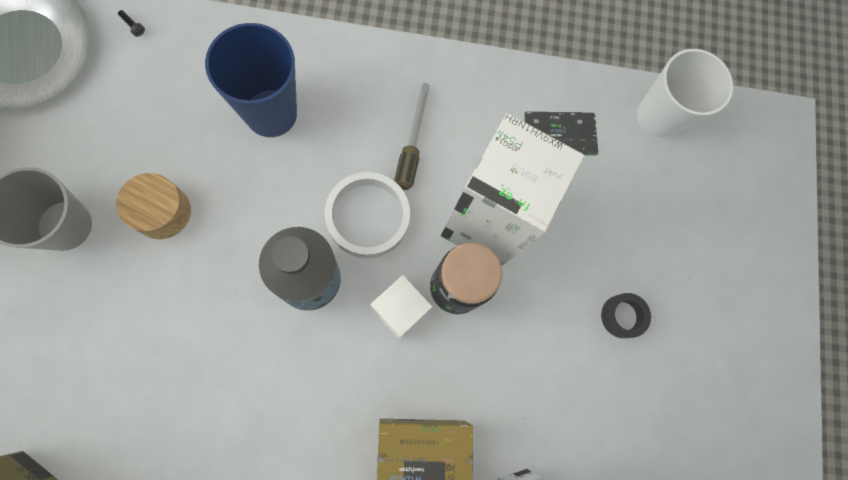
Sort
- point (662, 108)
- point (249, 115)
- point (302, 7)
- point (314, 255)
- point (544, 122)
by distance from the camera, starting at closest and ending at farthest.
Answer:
1. point (314, 255)
2. point (249, 115)
3. point (662, 108)
4. point (544, 122)
5. point (302, 7)

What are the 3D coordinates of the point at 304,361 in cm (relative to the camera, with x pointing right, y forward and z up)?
(-12.5, 61.1, -12.7)

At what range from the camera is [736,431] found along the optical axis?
63.3 cm

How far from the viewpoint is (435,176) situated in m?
0.666

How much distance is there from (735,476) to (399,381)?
0.372 m

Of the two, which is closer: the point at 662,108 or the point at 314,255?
the point at 314,255

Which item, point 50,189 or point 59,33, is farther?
point 59,33

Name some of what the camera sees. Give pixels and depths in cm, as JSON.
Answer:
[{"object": "cup", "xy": [690, 88], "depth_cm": 67.3}]

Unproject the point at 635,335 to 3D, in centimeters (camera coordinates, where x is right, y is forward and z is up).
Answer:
(22.7, 62.7, -10.2)

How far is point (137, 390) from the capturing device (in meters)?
0.592

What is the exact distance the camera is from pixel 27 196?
588 mm

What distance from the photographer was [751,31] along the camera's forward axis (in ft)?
5.099

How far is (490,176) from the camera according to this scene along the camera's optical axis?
0.476m

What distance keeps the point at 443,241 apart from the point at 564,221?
141mm

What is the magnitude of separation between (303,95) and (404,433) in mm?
388

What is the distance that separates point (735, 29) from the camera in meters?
1.551

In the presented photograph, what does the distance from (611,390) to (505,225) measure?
253 mm

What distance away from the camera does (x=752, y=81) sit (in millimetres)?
1523
